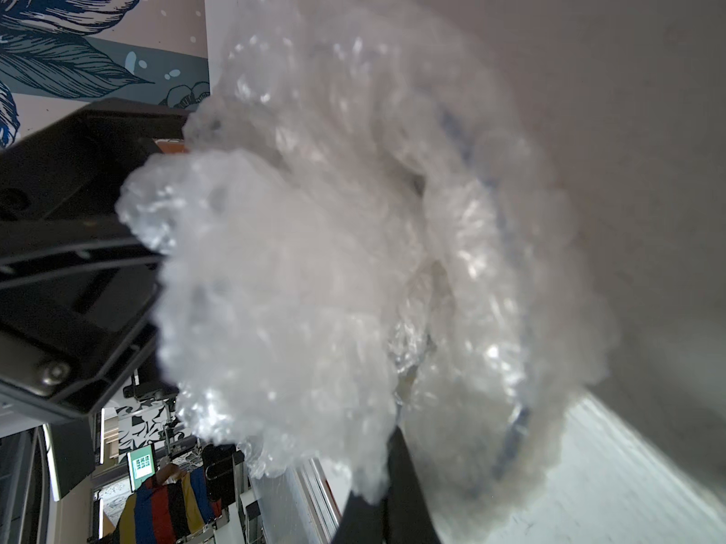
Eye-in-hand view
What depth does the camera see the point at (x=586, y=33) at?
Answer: 2.9 in
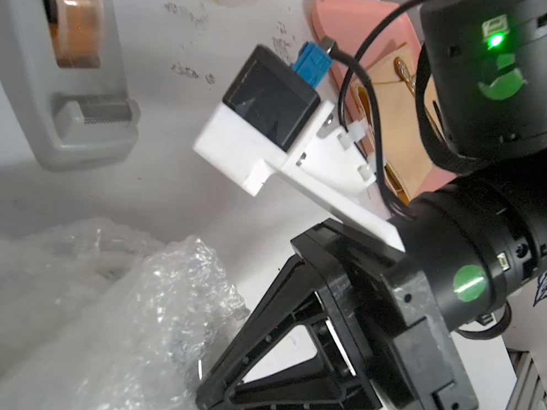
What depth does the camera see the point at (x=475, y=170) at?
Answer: 6.6 in
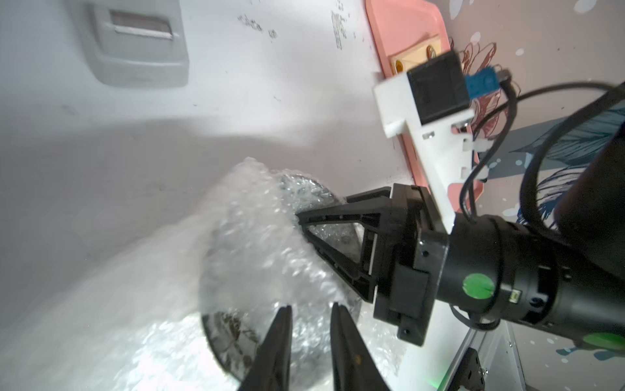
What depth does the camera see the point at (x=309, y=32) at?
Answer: 9.6 in
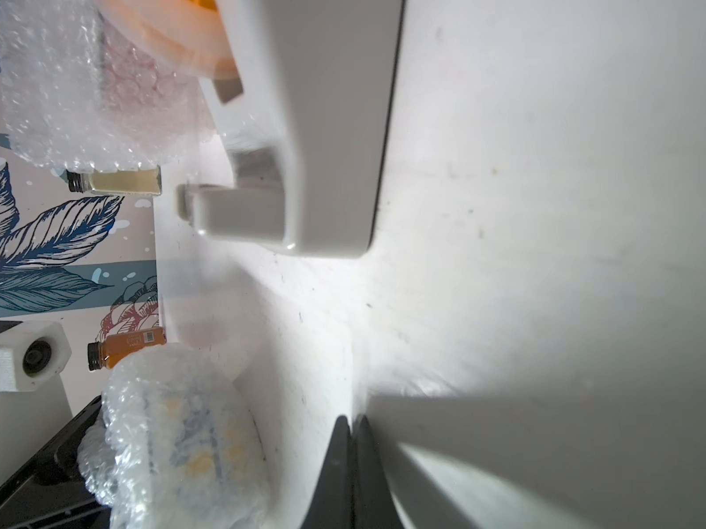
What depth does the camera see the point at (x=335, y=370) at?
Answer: 4.2 in
